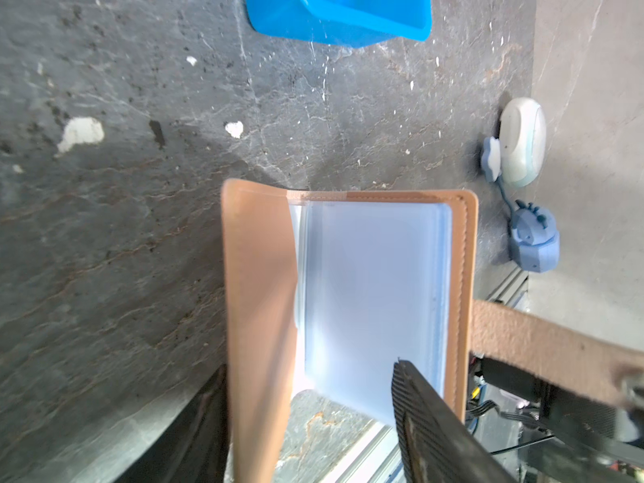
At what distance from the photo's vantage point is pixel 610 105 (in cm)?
44.4

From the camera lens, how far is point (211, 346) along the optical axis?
116mm

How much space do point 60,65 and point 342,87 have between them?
0.406 feet

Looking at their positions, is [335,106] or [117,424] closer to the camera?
[117,424]

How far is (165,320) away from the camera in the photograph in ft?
0.336

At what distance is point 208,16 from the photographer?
0.101 metres

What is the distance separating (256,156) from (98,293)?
76 mm

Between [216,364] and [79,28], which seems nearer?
[79,28]

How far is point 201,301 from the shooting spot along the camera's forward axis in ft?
0.364

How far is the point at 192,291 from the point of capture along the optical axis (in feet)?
0.354

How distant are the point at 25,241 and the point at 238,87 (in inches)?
3.43

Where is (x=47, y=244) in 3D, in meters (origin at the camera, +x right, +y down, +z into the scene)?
(-0.081, 0.001, 0.078)

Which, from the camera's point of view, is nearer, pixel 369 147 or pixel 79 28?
pixel 79 28

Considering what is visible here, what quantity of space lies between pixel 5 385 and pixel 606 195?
0.703 meters

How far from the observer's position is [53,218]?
78mm

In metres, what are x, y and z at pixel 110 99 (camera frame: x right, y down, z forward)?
(-0.068, -0.043, 0.083)

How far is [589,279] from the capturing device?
1.661 feet
